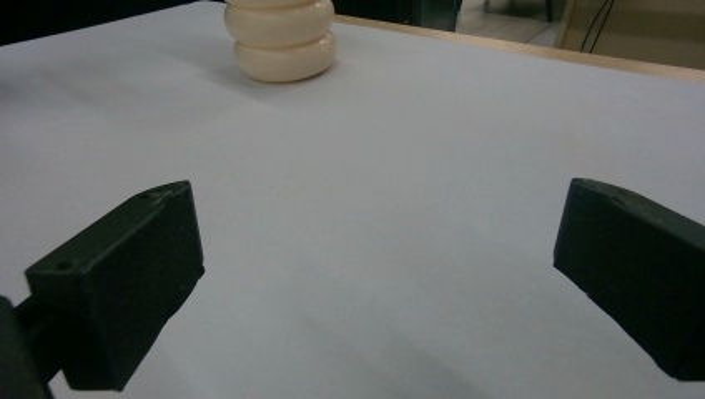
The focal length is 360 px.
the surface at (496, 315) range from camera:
147 millimeters
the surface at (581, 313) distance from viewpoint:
145 millimeters
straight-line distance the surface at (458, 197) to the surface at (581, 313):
83 millimeters
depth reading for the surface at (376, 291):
159 millimeters
